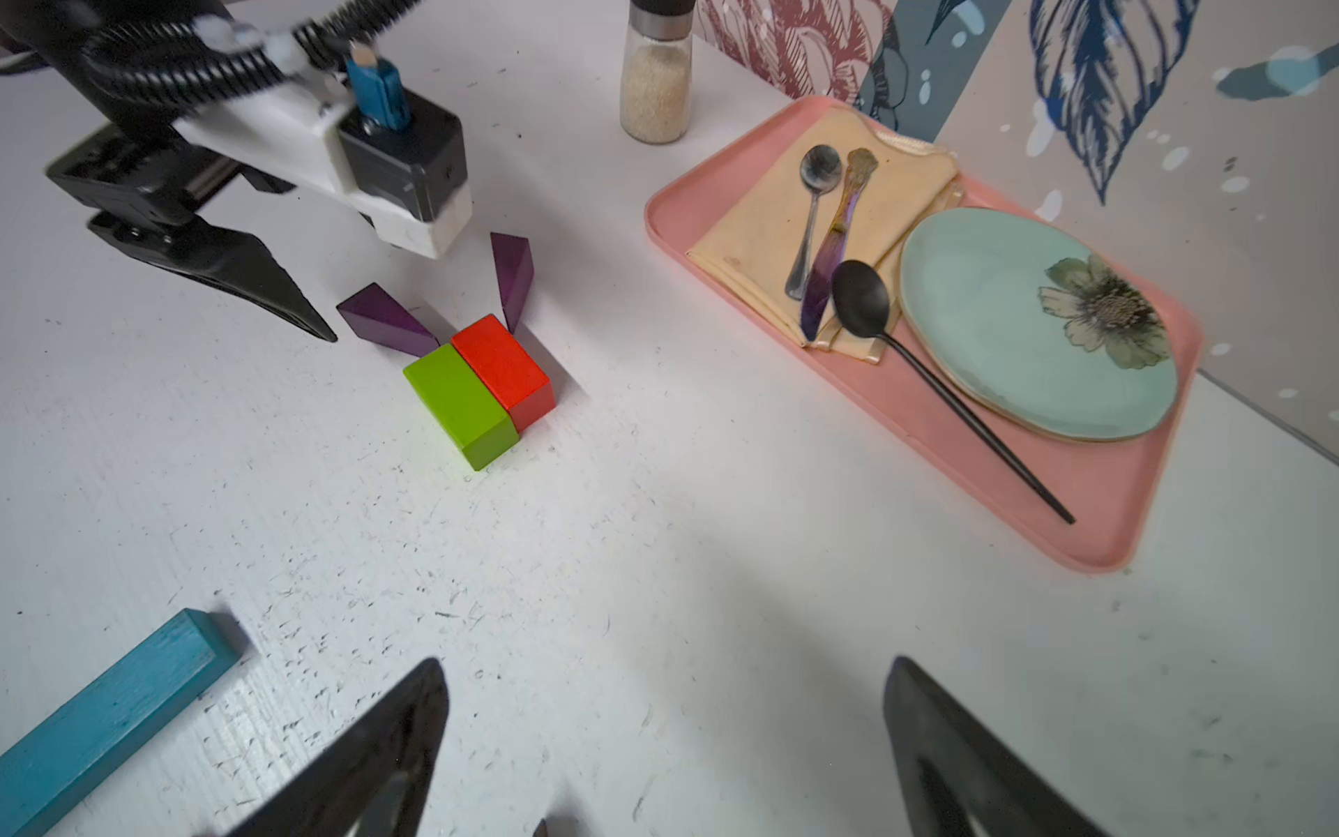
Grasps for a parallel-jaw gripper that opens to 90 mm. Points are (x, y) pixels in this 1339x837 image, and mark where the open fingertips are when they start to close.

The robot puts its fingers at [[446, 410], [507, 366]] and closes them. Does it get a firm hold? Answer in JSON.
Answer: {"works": false, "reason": "too_narrow"}

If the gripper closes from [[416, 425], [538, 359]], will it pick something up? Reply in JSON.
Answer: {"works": true}

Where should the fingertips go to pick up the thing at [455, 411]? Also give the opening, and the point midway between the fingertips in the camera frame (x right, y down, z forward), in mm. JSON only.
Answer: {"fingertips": [[425, 443], [543, 360]], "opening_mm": 82, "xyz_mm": [-108, -9, 282]}

